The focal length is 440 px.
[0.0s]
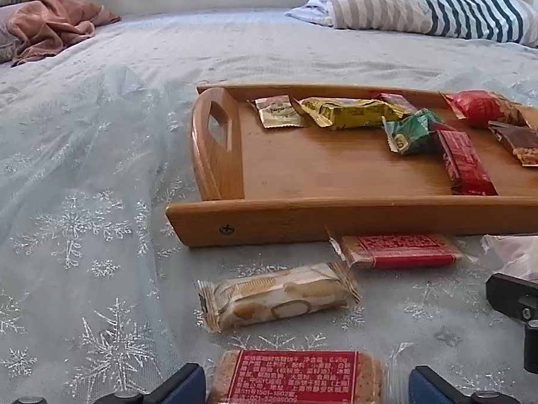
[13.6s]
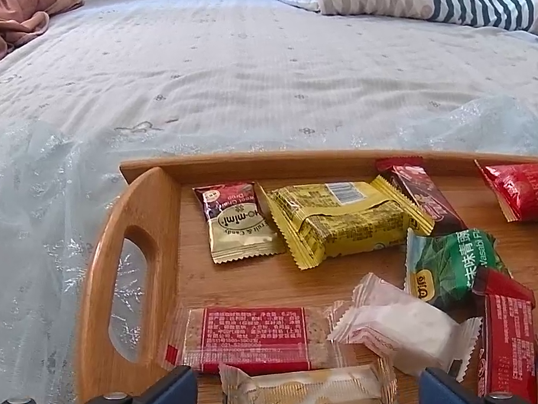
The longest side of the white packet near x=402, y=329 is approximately 2.1 in.
